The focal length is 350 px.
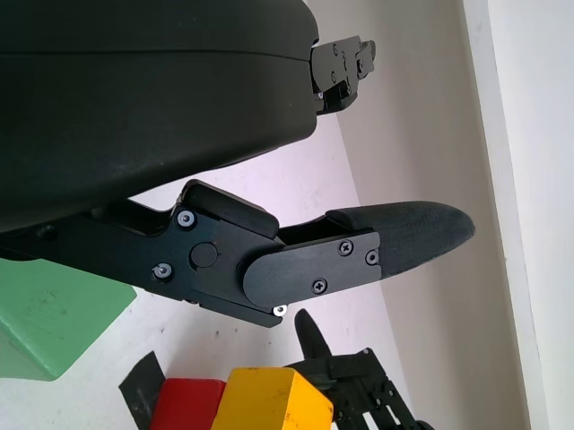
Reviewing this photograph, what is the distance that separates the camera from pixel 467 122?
562 mm

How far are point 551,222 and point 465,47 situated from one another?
12.62 inches

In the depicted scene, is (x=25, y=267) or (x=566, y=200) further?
(x=566, y=200)

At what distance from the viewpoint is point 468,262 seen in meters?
0.646

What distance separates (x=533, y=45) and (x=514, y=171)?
0.187 meters

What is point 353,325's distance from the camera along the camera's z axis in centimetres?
54.3

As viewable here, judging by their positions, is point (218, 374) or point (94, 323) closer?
point (94, 323)

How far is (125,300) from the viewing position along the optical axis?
151 millimetres

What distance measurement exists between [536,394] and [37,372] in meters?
0.882

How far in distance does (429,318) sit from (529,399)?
264 mm

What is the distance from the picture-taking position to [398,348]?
74.8cm

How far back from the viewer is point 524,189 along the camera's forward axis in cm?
57.2

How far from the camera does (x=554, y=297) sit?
62.1cm

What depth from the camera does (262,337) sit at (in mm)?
340

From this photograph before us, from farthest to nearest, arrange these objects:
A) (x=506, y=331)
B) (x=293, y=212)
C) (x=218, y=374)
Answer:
(x=506, y=331), (x=293, y=212), (x=218, y=374)

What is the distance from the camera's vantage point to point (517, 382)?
27.99 inches

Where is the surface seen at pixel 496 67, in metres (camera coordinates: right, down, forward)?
(0.314, -0.216, 0.522)

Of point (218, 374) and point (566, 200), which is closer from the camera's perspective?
point (218, 374)

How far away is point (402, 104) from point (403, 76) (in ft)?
0.144

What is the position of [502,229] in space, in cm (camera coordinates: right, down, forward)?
(37.2, 3.2, 60.2)

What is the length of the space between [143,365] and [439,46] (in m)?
0.574

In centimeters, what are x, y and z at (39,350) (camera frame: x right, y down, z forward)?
(-8.4, 4.8, 11.9)

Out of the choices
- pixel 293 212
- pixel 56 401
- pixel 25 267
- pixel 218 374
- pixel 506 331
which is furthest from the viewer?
pixel 506 331
